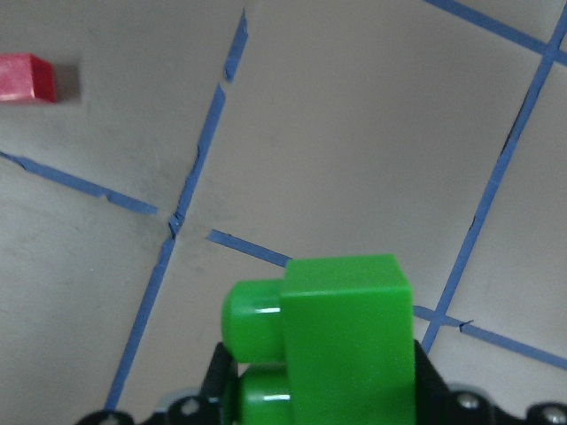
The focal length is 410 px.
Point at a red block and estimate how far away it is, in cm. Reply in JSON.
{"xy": [27, 75], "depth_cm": 28.8}
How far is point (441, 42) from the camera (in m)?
0.328
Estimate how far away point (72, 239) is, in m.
0.336
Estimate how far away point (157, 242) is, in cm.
33.9
